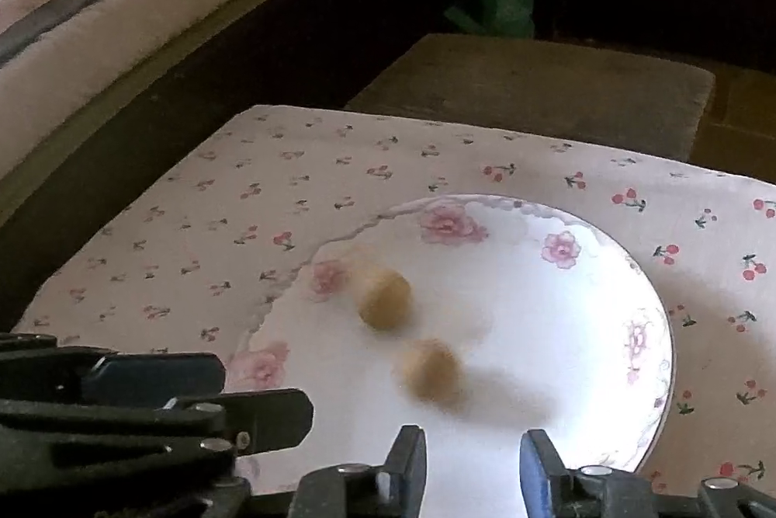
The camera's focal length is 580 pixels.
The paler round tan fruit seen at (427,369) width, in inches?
1.1 inches
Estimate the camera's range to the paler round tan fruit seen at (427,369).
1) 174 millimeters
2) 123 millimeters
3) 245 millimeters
3) 245 millimeters
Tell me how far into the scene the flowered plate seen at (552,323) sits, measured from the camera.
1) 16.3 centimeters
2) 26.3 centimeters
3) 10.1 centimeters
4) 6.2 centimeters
2) 26.3 centimeters
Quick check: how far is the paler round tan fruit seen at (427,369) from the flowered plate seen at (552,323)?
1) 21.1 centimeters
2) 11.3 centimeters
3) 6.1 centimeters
3) 6.1 centimeters
